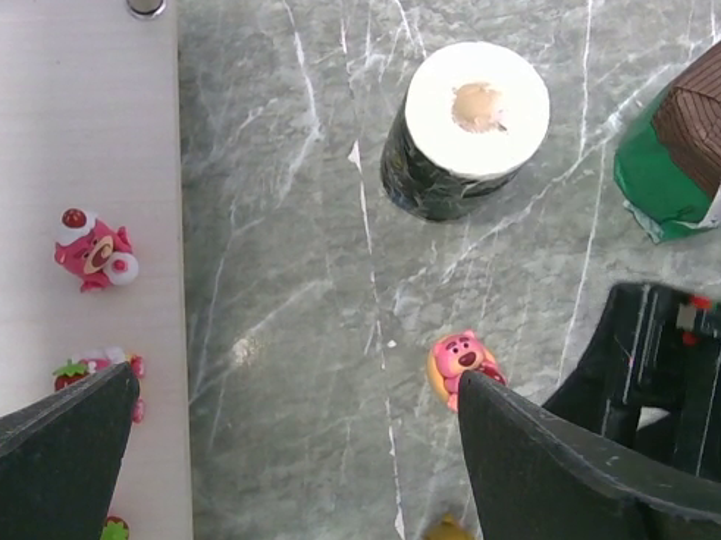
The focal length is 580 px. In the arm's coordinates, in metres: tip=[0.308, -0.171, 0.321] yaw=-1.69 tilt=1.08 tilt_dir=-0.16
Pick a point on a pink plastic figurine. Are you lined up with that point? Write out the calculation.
Pink plastic figurine: at (94, 253)
Spot straight below the gripper: (276, 410)
Error right in the picture ≈ -0.118 m
Error up in the picture ≈ 0.093 m
Picture right, in the arm's axes = (cos(yaw), sin(yaw)) = (cos(-1.69), sin(-1.69)) = (-0.119, -0.993)
Picture up, in the arm's axes = (-sin(yaw), cos(yaw)) = (0.993, -0.119)
Move = error right × picture right + error up × picture up = -0.118 × (-0.119, -0.993) + 0.093 × (0.993, -0.119) = (0.106, 0.106) m
Target = tip + move = (0.308, -0.171) + (0.106, 0.106) = (0.414, -0.065) m
Length of the move = √(0.106² + 0.106²) = 0.150 m
Lined up (within 0.02 m)? 0.150 ≥ 0.02, so no
